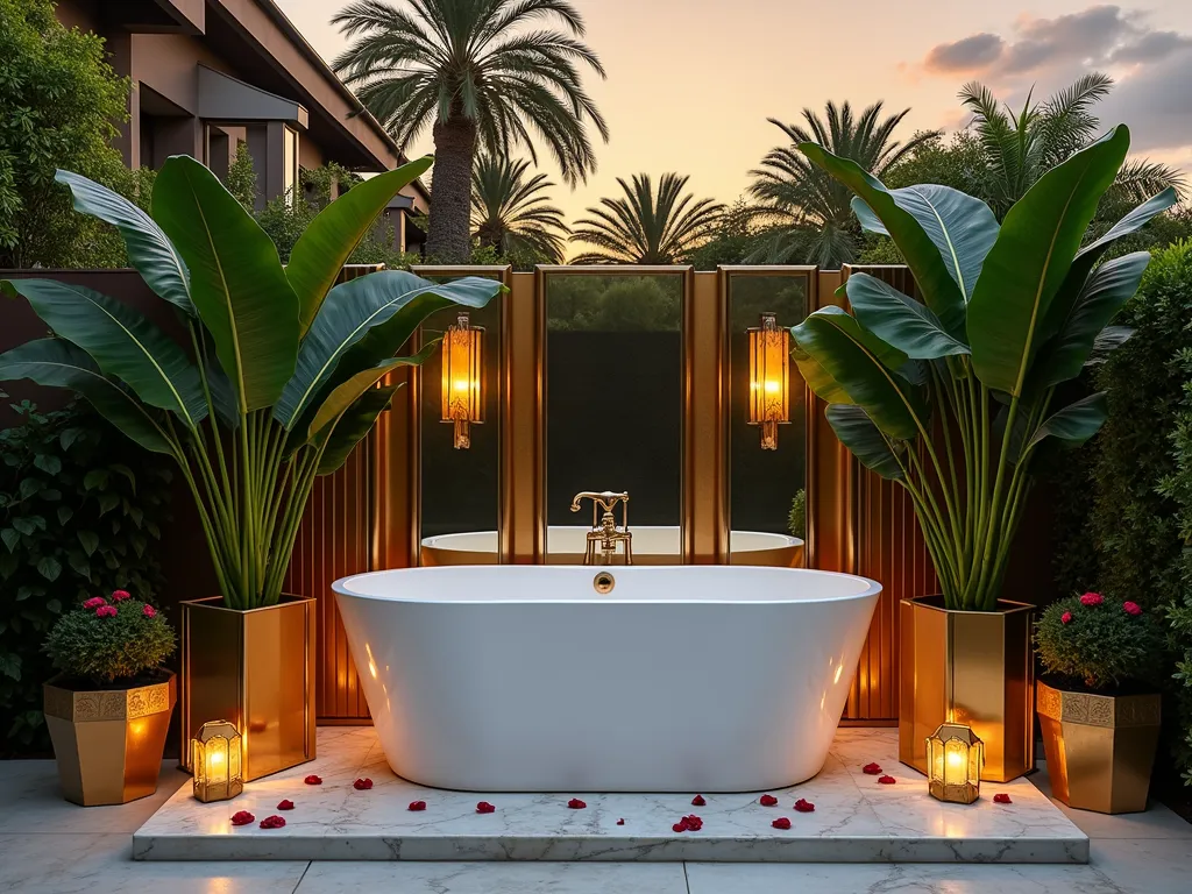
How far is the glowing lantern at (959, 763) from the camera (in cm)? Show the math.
Edge pixels: (956, 722), (956, 803)
Real size ≈ 24.8 cm
Apparent size = 803 − 722 = 81 px
Focal length ≈ 1000 px
Distance = focal length × real size ÷ apparent size = 1000 × 24.8 ÷ 81 = 306.2 cm
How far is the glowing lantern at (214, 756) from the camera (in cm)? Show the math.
Edge pixels: (215, 720), (218, 800)
Real size ≈ 24.8 cm
Apparent size = √((218 − 215)² + (800 − 720)²) = 80 px
Distance = focal length × real size ÷ apparent size = 1000 × 24.8 ÷ 80 = 310.0 cm
